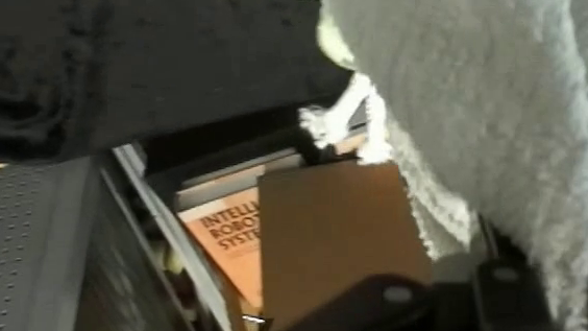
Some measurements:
Please determine how far apart the surface at (101, 198) and the cloth @ (464, 17) are. [cm] 143.2 centimetres
Please determine how far apart the surface at (334, 284) and the surface at (237, 62) are. [cm] 45.4 centimetres
Please determine how far apart the surface at (39, 2) and the surface at (532, 56) are. [cm] 36.1 centimetres
Please determine how far apart the surface at (457, 303) and the surface at (504, 61) are. [cm] 4.6 centimetres
Work out how much farther the surface at (334, 284) lies from the camera than the surface at (237, 62) does. [cm] 40.0 centimetres
Say the depth of the cloth @ (464, 17). [cm] 14.2 centimetres
Say the depth of the surface at (457, 303). [cm] 12.6 centimetres
If I'm looking through this camera, how far away is the surface at (101, 198)? [cm] 151.6 centimetres
